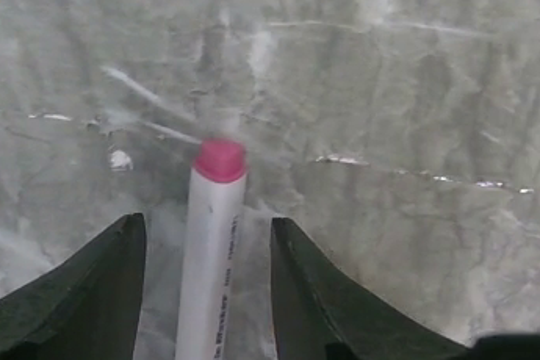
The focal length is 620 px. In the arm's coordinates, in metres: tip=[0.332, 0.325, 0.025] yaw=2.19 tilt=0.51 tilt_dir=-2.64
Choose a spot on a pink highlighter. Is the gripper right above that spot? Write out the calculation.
Pink highlighter: at (219, 168)
Going straight down, the gripper lands at: (204, 229)
Gap right in the image ~ 0.004 m
Gap up in the image ~ 0.017 m
Image right, in the arm's axes = (cos(yaw), sin(yaw)) = (cos(2.19), sin(2.19)) = (-0.580, 0.814)
Image up, in the arm's axes = (-sin(yaw), cos(yaw)) = (-0.814, -0.580)
Move = gap right * image right + gap up * image up = 0.004 * (-0.580, 0.814) + 0.017 * (-0.814, -0.580) = (-0.016, -0.007) m
New position = tip + move = (0.332, 0.325) + (-0.016, -0.007) = (0.316, 0.318) m
Length of the move = sqrt((-0.016)**2 + (-0.007)**2) = 0.017 m
Lined up (within 0.02 m)? 0.017 < 0.02, so yes
